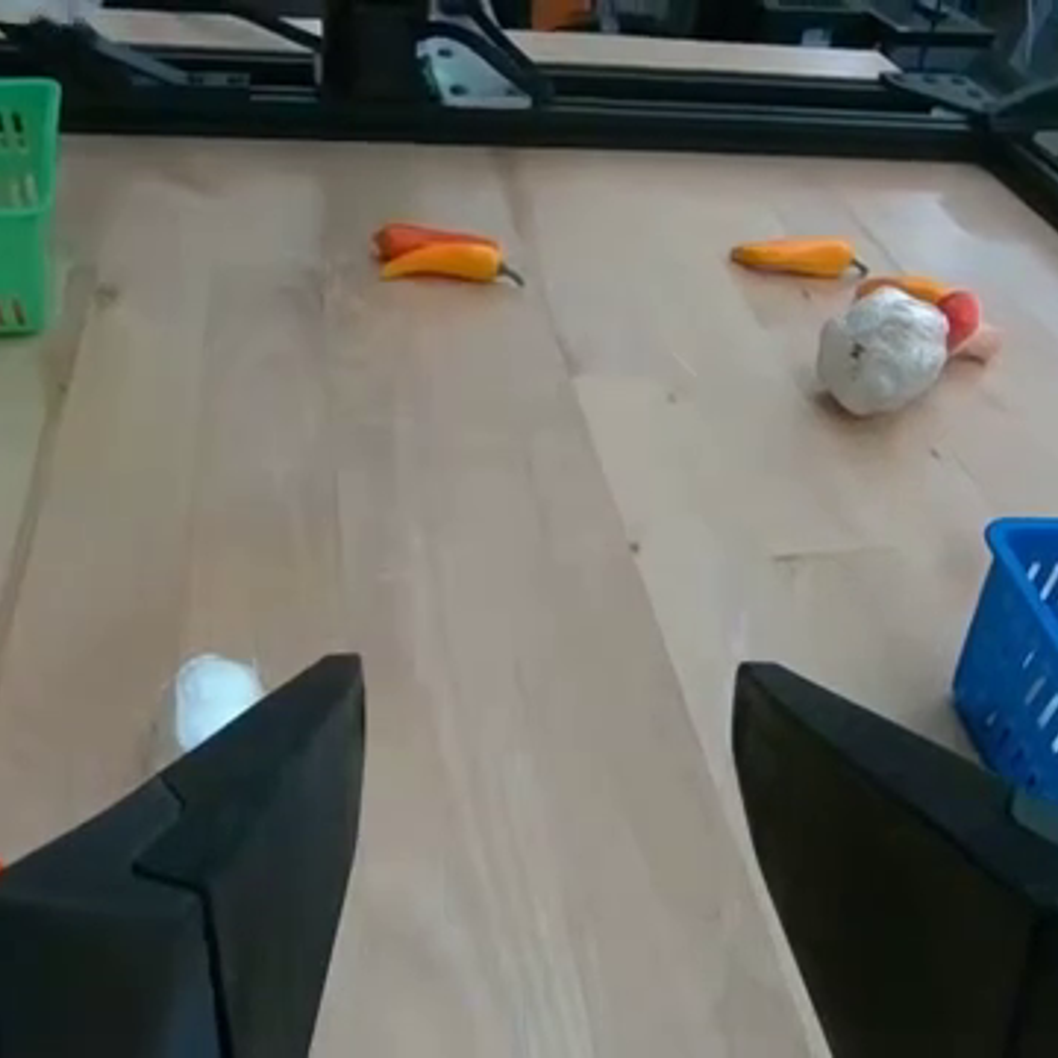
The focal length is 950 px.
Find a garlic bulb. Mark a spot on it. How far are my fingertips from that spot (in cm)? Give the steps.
Where the fingertips would meet: pixel (561, 694), depth ≈ 10.9 cm
Garlic bulb: pixel (883, 342), depth ≈ 35.0 cm
Ahead = object depth - fingertip depth = 35.0 - 10.9 = 24.1 cm
Right of the fingertips ≈ 14.2 cm
Down from the fingertips ≈ -8.9 cm
Distance = sqrt(ahead^2 + right^2 + down^2) = sqrt(24.1^2 + 14.2^2 + (-8.9)^2) = 29.4 cm
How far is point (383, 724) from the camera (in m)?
0.256
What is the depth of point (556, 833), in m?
0.239
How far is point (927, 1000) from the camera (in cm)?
7.0
